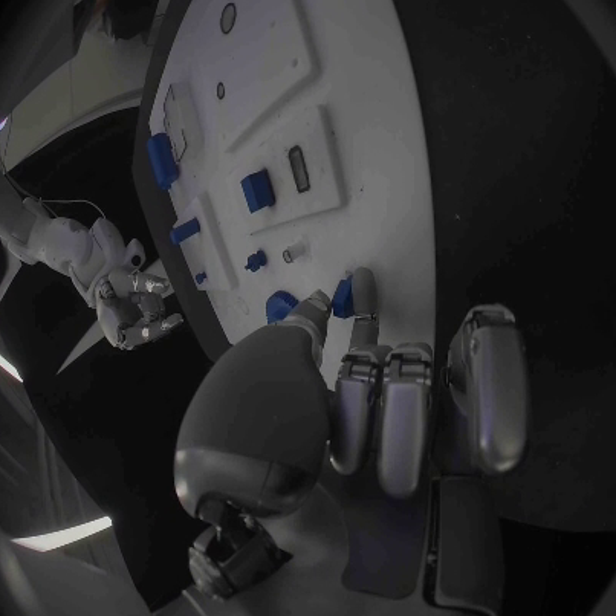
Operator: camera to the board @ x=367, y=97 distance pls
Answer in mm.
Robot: roughly 85 millimetres
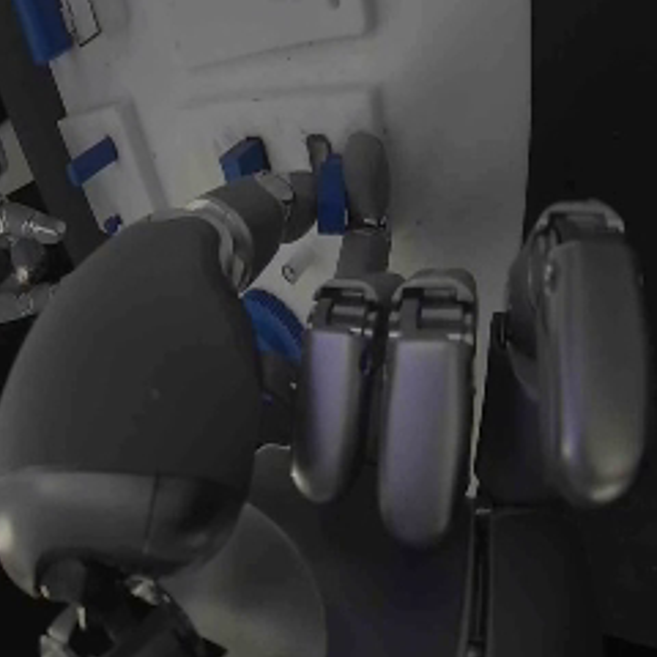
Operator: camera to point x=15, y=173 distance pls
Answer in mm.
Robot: roughly 1064 millimetres
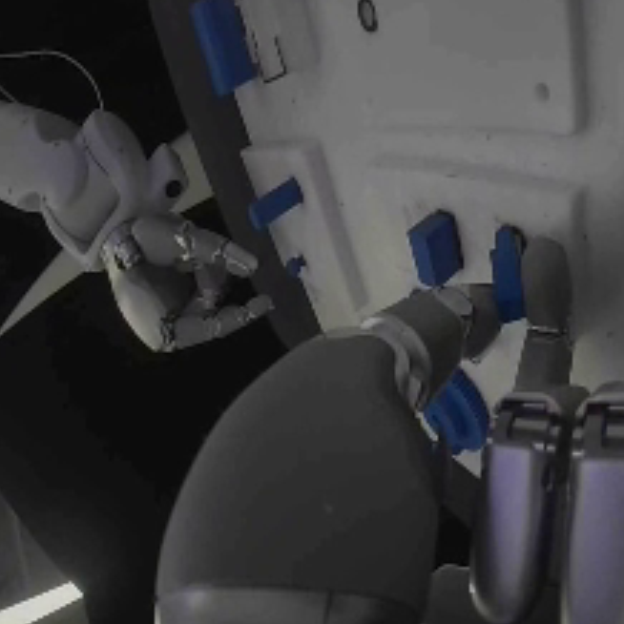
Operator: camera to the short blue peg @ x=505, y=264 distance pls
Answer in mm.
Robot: roughly 117 millimetres
